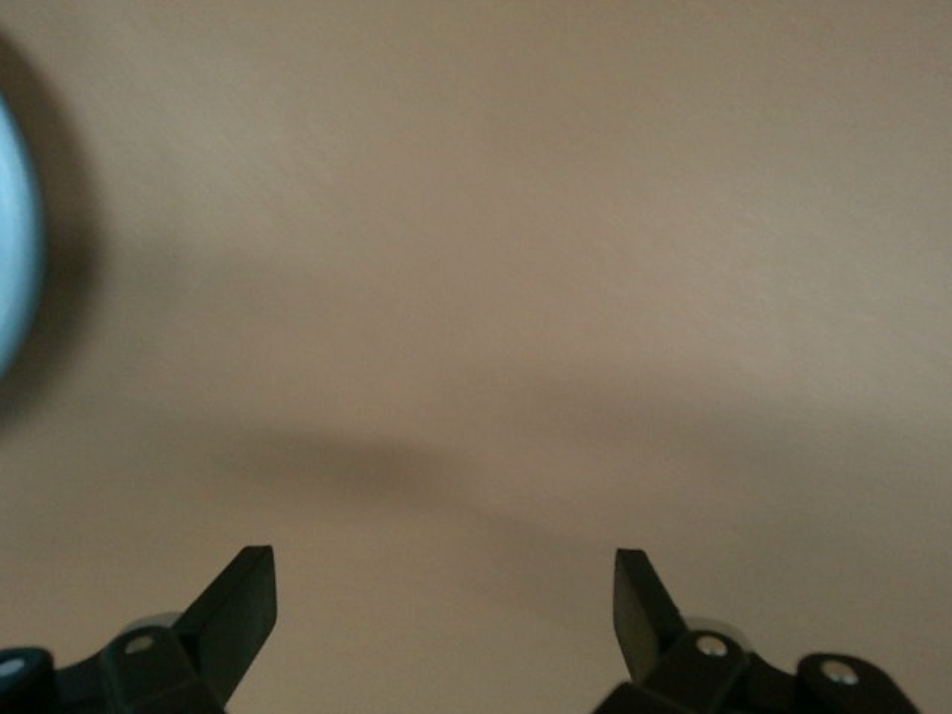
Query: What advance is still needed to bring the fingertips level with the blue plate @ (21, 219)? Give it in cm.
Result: 5.8 cm
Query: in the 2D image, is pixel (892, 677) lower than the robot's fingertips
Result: yes
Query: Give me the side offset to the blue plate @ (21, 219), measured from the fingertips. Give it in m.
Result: 0.161 m left
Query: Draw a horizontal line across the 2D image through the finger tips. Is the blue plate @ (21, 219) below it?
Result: no
